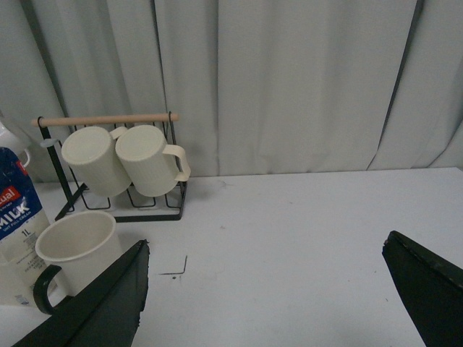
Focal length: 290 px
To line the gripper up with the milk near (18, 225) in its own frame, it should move 0.255 metres to the left and 0.143 metres down.
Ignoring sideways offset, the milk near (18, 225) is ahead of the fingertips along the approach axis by 0.180 metres.
